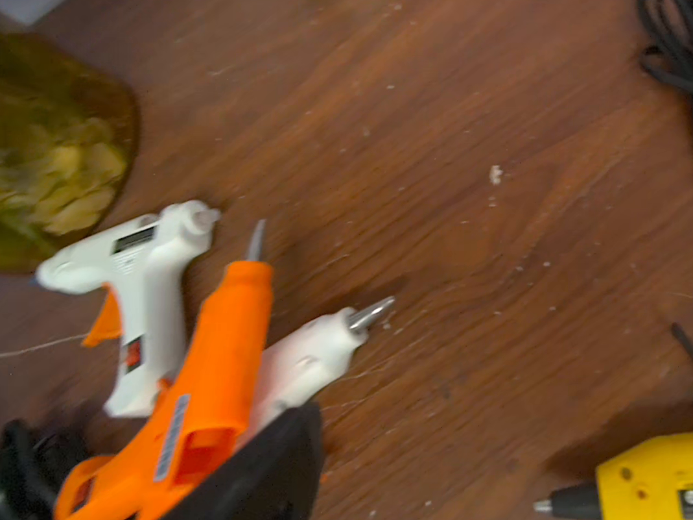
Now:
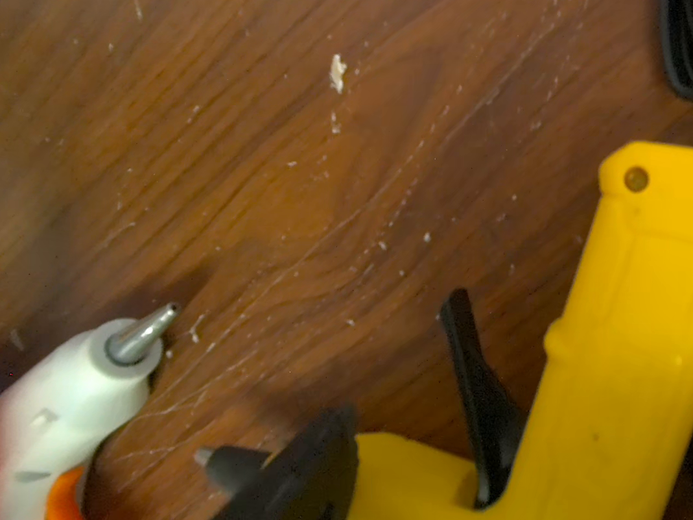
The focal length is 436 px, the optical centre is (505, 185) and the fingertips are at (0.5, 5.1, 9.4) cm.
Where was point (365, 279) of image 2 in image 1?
[508, 287]
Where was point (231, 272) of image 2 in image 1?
[417, 284]
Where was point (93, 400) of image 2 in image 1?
[337, 353]
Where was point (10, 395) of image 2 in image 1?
[276, 348]
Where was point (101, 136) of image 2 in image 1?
[329, 201]
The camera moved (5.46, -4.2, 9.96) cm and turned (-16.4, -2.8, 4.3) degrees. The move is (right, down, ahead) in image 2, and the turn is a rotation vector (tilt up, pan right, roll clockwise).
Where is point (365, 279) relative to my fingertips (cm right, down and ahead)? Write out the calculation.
In image 1: (508, 287)
Lens distortion: small
Without the rotation = (508, 287) rotated by (16.4, 2.8, -4.3) degrees = (532, 159)
Parallax in x = 532 - 365 = 167 px
Pixels from centre = 532 - 505 = 27 px
Depth = (focal length × move right - pixels from centre × move ahead) / parallax = (436 × 5.46 - 27 × 9.96) / 167 = (2380.56 - 268.92) / 167 = 2111.64 / 167 = 12.6 cm
Right of the camera ≈ -4.1 cm
Down from the camera ≈ 2.5 cm
Offset = (right, down, depth) - fingertips = (-4.1, 2.5, 12.6) - (0.5, 5.1, 9.4) = (-4.6, -2.6, 3.2) cm
Is that point where the fingertips would close? no
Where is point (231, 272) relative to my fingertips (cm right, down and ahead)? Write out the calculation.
In image 1: (417, 284)
Lens distortion: small
Without the rotation = (417, 284) rotated by (16.4, 2.8, -4.3) degrees = (444, 163)
Parallax in x = 444 - 231 = 213 px
Pixels from centre = 444 - 505 = -61 px
Depth = (focal length × move right - pixels from centre × move ahead) / parallax = (436 × 5.46 - (-61) × 9.96) / 213 = (2380.56 - (-607.56)) / 213 = 2988.12 / 213 = 14.0 cm
Right of the camera ≈ -8.9 cm
Down from the camera ≈ 2.6 cm
Offset = (right, down, depth) - fingertips = (-8.9, 2.6, 14.0) - (0.5, 5.1, 9.4) = (-9.4, -2.5, 4.6) cm
Is that point where the fingertips would close? no
